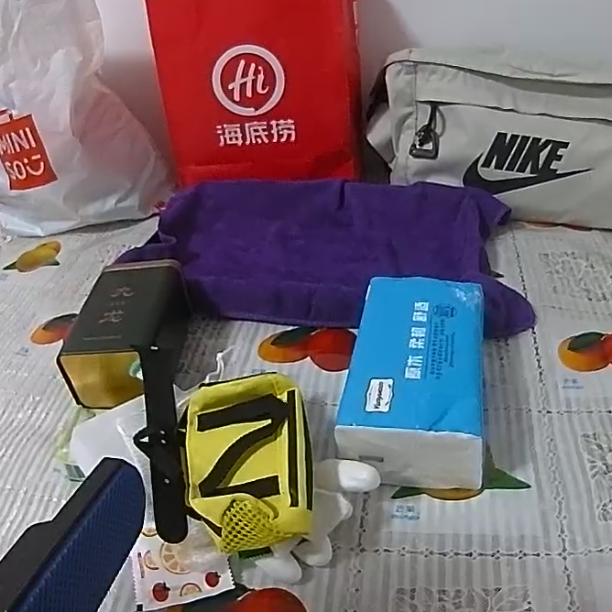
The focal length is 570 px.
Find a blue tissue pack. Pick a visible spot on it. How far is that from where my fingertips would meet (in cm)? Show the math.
Where the fingertips would meet: at (390, 457), depth ≈ 12.9 cm
Blue tissue pack: at (415, 379), depth ≈ 34.6 cm
Forward = object depth - fingertip depth = 34.6 - 12.9 = 21.7 cm
Right of the fingertips ≈ 1.7 cm
Down from the fingertips ≈ 1.1 cm
Straight-line distance = √(forward² + right² + down²) = √(21.7² + 1.7² + 1.1²) = 21.8 cm
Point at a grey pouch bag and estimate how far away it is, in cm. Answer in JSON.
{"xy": [523, 136], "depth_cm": 58.3}
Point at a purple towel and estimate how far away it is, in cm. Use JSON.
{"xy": [327, 247], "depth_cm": 58.1}
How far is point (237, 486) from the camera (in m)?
0.291
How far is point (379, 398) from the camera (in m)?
0.336
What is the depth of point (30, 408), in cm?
40.4
